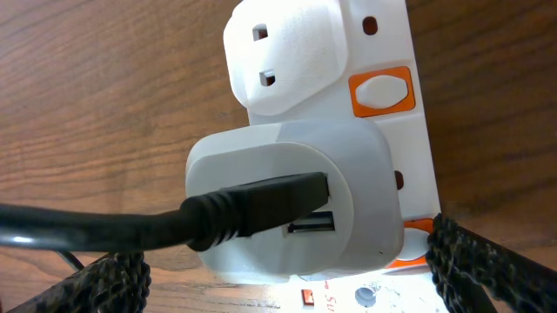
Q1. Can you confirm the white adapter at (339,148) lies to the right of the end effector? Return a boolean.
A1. True

